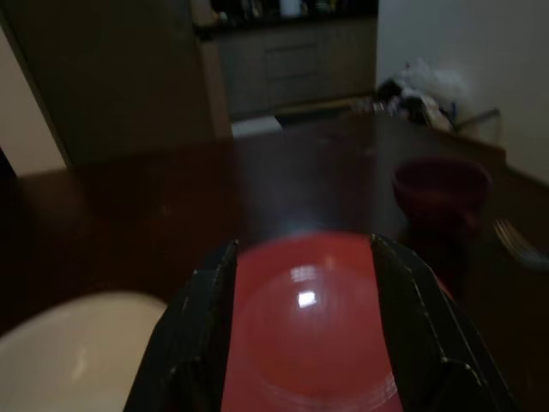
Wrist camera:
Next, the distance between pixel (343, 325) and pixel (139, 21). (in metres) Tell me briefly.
Pixel (343, 325) and pixel (139, 21) sit about 0.946 m from each other.
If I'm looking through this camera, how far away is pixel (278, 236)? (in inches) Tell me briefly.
Measured from the camera, pixel (278, 236) is 15.5 in away.
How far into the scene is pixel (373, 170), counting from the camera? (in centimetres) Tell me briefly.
The distance between the lens and pixel (373, 170) is 51.9 cm.
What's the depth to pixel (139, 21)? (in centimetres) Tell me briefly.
The distance between the lens and pixel (139, 21) is 90.6 cm.
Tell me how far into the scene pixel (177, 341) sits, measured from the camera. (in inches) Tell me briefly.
Pixel (177, 341) sits 2.7 in from the camera.
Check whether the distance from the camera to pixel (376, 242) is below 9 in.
Yep
